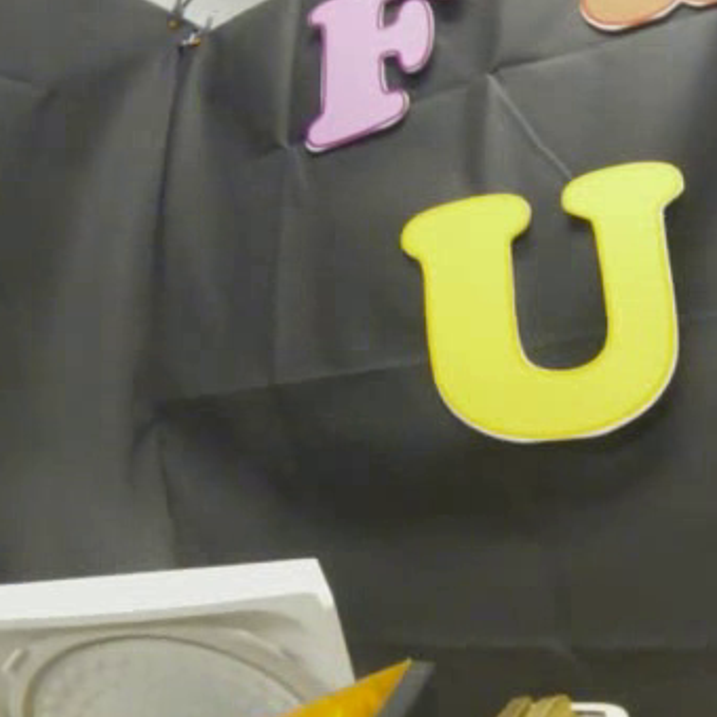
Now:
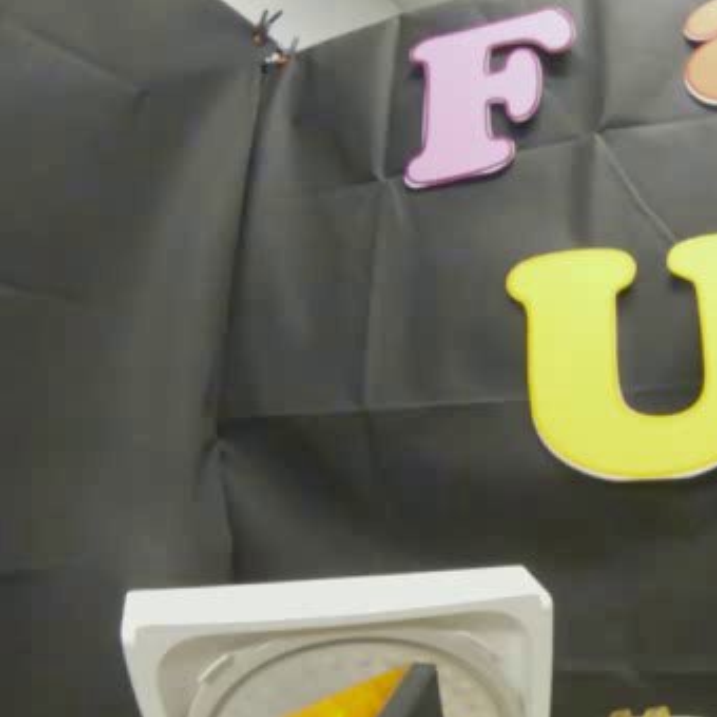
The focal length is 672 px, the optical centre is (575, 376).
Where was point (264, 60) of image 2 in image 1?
[180, 43]
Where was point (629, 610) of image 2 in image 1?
[557, 583]
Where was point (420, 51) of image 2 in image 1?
[318, 14]
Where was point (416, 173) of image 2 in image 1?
[316, 137]
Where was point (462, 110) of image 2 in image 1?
[358, 67]
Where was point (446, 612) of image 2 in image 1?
[220, 610]
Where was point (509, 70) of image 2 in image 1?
[401, 21]
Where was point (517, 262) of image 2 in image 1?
[412, 216]
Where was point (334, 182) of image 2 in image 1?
[243, 156]
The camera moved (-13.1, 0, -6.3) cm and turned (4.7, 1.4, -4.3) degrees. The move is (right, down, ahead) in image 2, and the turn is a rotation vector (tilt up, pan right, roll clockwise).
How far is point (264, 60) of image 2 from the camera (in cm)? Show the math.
Same point in image 1: (180, 43)
Lens distortion: too large to triangulate
Depth by eye ≈ 109.9 cm
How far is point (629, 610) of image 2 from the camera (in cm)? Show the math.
Same point in image 1: (557, 583)
Lens distortion: too large to triangulate
Depth by eye ≈ 75.8 cm
